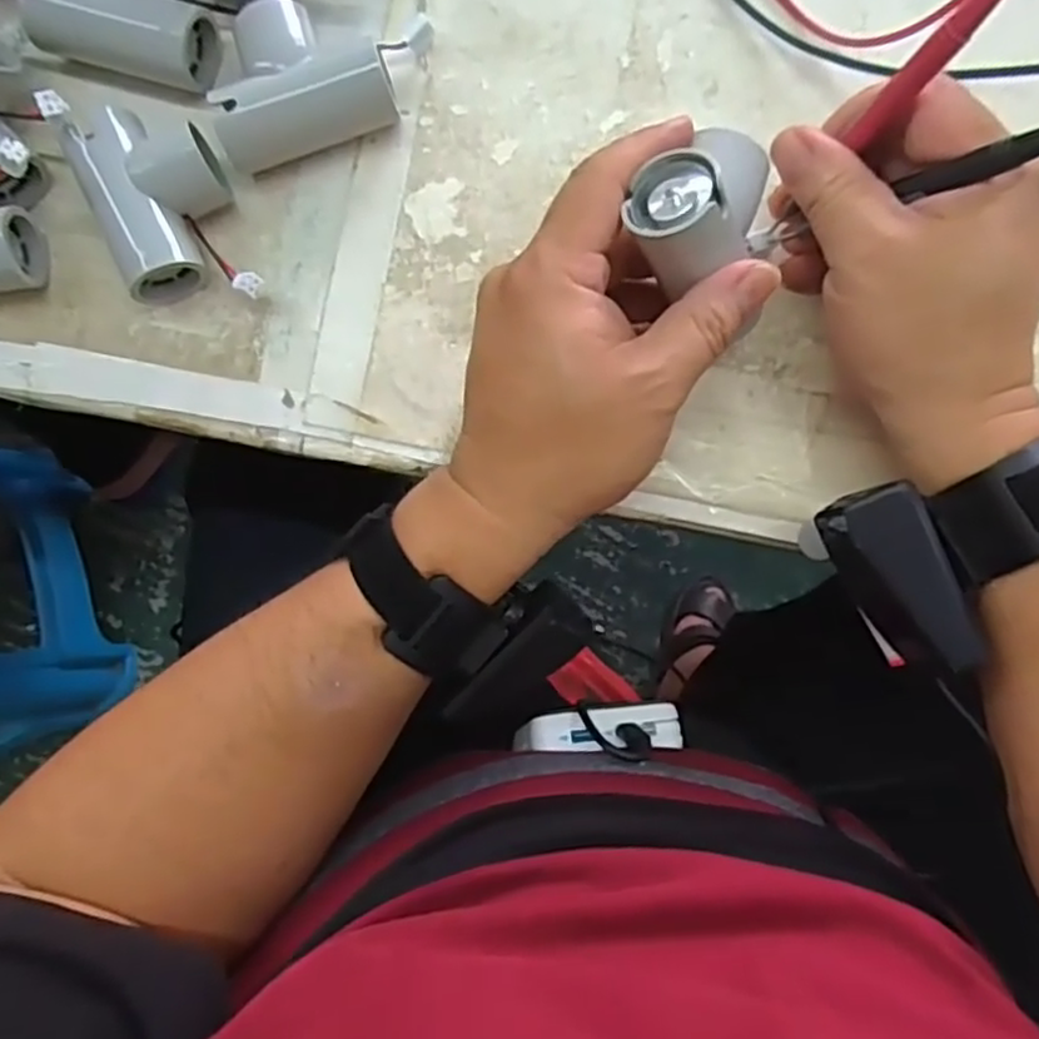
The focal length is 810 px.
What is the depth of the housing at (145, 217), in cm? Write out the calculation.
Opposite edges: (100, 107), (188, 294)
Real size ≈ 8.7 cm
Apparent size = √((188 - 100)² + (294 - 107)²) = 207 px
Depth = focal length · real size / apparent size = 810 · 8.7 / 207 = 34.0 cm
